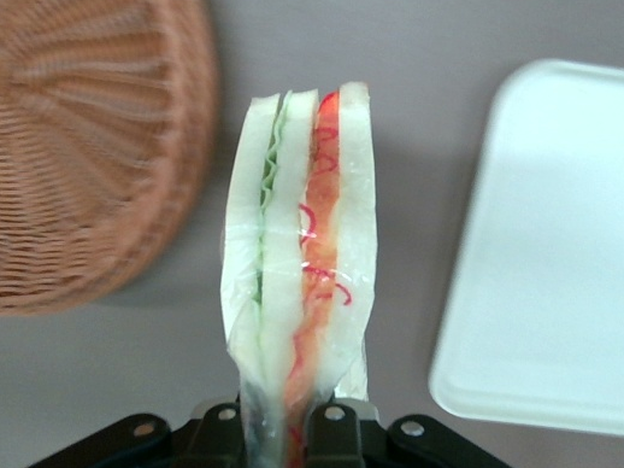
- the reddish-brown woven basket at pixel column 48, row 136 camera distance: 301 mm
- sensor-to-cream tray at pixel column 590, row 246 distance: 319 mm
- the sandwich at pixel column 298, row 246 / the cream tray at pixel column 590, row 246 distance: 272 mm
